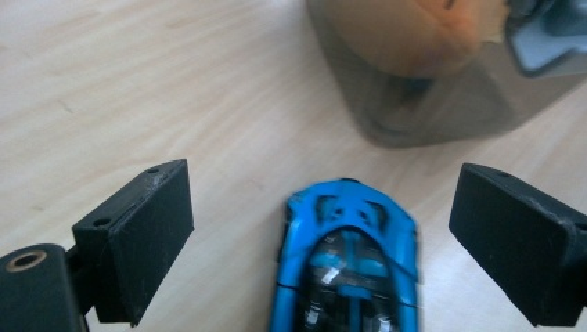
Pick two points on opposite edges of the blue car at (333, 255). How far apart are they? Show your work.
Actual span ≈ 6.2 cm
Edge pixels: (280, 255), (416, 255)
Span in pixels = 416 − 280 = 136 px
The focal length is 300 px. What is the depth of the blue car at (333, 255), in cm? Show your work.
Depth = focal length × actual span ÷ span in pixels = 300 × 6.2 ÷ 136 = 13.7 cm
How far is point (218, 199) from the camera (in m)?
0.175
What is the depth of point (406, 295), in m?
0.127
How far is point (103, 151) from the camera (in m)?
0.186
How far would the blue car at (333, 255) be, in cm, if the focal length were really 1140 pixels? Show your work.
Depth = focal length × actual span ÷ span in pixels = 1140 × 6.2 ÷ 136 = 52.0 cm
